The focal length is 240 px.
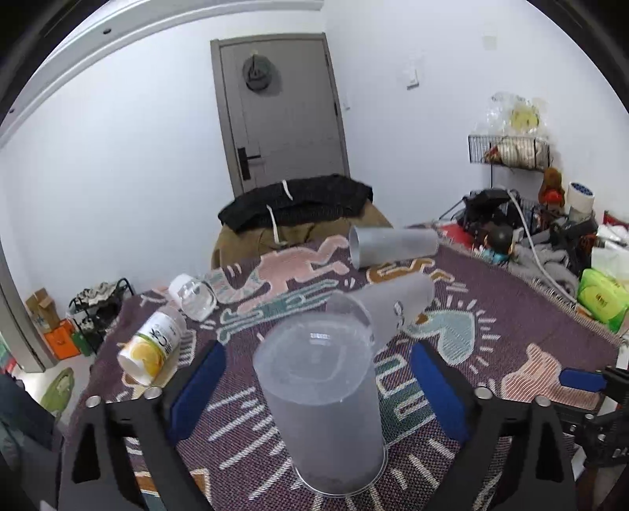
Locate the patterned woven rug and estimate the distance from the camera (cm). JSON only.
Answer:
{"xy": [491, 315], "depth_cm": 29.3}

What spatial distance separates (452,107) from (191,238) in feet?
5.847

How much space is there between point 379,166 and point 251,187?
889mm

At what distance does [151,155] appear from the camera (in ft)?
4.101

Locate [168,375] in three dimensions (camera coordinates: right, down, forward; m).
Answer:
(-0.219, 0.151, 0.286)

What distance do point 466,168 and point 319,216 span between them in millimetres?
667

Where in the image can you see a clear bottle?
(195, 295)

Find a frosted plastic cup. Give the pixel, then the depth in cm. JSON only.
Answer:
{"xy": [320, 409], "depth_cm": 9.0}

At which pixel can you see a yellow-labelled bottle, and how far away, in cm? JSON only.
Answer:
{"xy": [151, 346], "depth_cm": 27.5}

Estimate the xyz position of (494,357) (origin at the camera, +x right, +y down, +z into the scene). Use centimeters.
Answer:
(22.0, 10.5, 22.7)

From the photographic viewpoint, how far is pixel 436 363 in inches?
3.33

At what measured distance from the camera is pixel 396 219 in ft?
4.671

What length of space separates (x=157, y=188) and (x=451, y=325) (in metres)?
1.817

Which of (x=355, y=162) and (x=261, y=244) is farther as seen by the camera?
(x=355, y=162)

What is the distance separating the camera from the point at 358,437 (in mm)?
109

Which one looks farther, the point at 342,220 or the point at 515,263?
the point at 342,220

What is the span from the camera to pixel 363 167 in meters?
1.576

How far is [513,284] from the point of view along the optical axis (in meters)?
0.331

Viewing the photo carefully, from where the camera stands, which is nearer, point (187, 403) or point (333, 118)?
point (187, 403)

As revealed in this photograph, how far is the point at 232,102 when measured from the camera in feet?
4.271

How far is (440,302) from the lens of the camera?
35.1 centimetres
